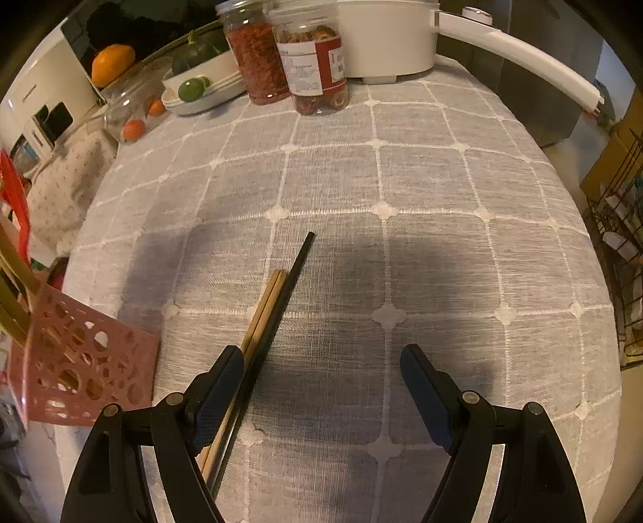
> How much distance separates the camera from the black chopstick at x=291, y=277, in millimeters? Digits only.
143
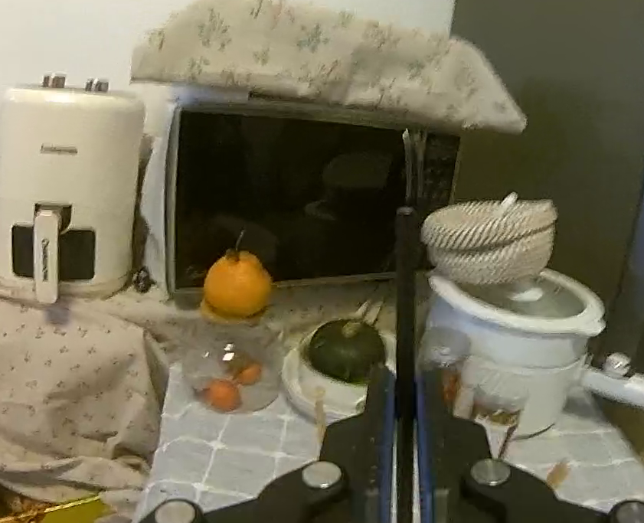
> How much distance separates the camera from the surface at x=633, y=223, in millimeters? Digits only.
617
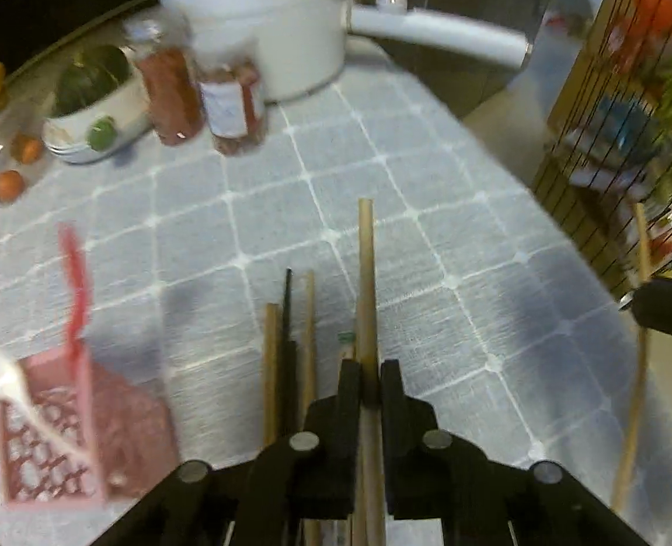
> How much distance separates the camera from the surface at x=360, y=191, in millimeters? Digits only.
307
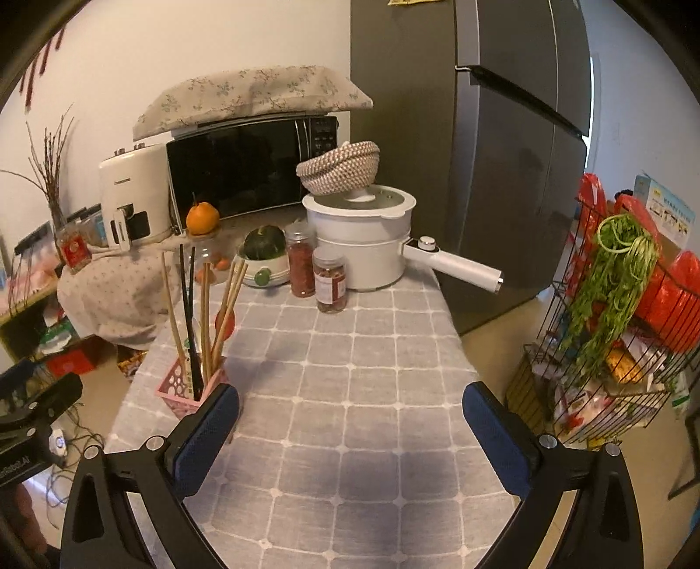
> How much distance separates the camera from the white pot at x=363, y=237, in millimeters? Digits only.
477
